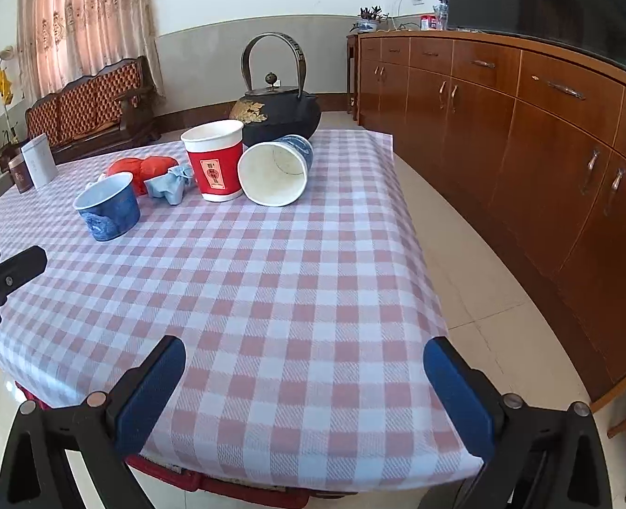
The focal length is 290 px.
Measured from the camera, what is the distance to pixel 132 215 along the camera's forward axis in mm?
277

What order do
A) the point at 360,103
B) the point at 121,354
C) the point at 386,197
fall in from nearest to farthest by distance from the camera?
the point at 121,354 → the point at 386,197 → the point at 360,103

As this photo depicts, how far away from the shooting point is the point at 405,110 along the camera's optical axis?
1.350 metres

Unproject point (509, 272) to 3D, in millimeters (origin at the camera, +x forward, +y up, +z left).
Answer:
(836, -62, -693)

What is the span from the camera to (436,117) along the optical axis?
1104 mm

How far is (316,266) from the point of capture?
0.221 meters

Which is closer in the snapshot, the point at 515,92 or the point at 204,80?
the point at 515,92

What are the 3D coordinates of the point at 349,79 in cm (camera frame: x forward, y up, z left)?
(220.2, 156.7, -33.8)

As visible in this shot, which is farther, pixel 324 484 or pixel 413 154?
pixel 413 154

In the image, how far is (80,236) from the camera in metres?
0.277

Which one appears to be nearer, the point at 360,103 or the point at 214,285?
the point at 214,285

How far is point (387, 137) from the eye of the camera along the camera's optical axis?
1.647ft

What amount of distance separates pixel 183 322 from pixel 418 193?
1.249 metres

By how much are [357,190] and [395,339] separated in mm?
191

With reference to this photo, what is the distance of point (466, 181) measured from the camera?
3.298 feet

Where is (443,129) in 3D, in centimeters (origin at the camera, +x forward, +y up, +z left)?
(107.7, 54.7, -57.4)

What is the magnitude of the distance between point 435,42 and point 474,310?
1114 millimetres

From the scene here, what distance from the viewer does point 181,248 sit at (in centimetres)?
24.7

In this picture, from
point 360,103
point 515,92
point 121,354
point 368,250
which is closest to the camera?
point 121,354

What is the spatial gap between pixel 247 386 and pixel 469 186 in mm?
1127

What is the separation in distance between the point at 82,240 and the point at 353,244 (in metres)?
0.320

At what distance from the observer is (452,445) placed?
11.5cm

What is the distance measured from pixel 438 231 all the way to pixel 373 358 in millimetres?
979
